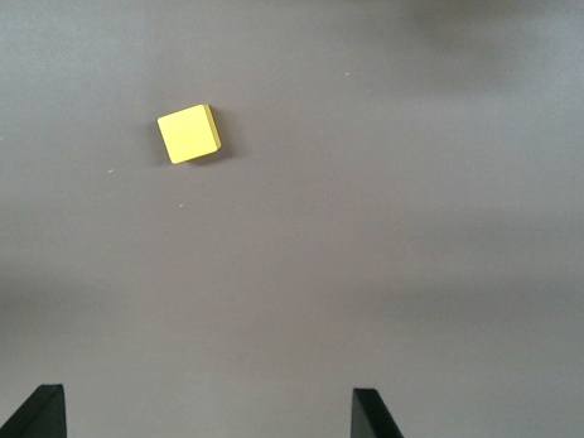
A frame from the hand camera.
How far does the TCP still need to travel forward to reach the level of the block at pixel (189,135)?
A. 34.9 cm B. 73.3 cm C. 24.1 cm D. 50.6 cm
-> A.
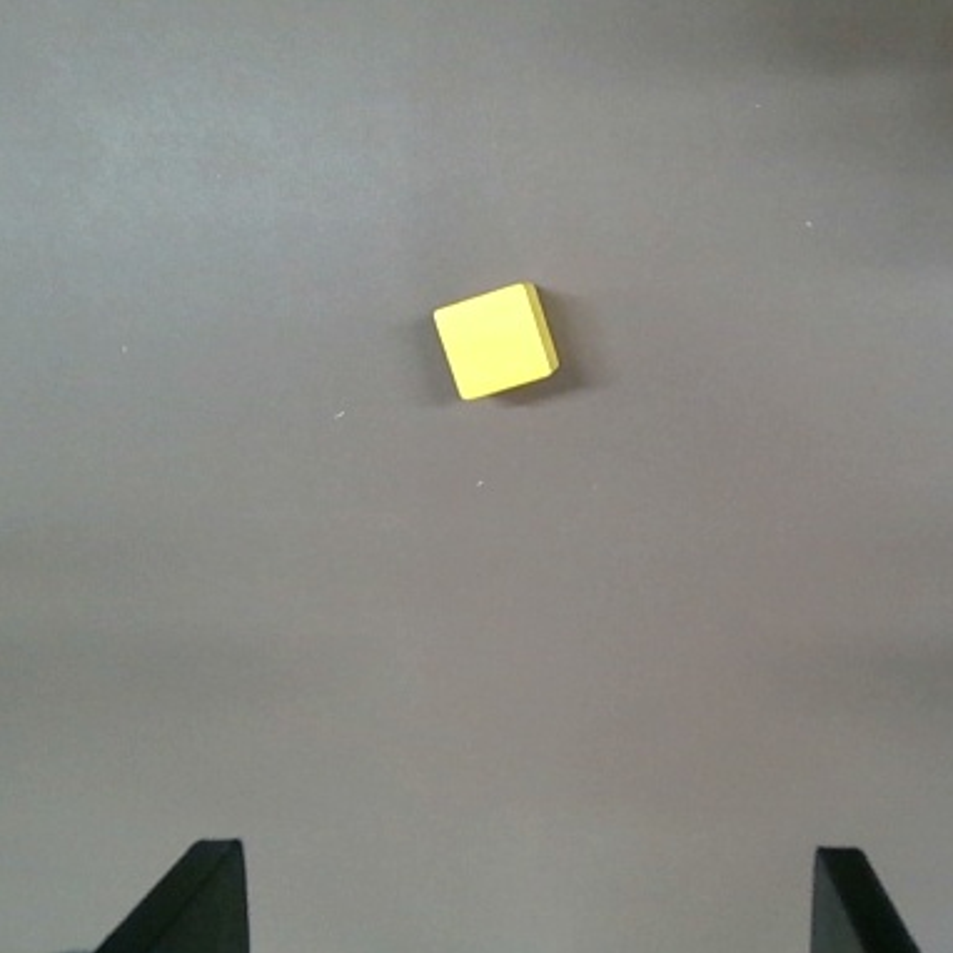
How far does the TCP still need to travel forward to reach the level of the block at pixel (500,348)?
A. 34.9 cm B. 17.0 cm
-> A.
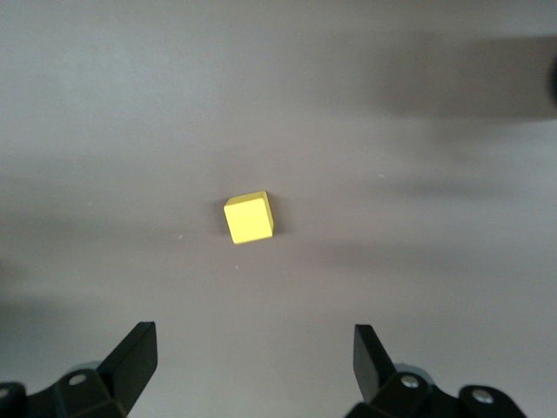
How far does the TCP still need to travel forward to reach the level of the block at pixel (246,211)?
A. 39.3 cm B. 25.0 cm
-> B.
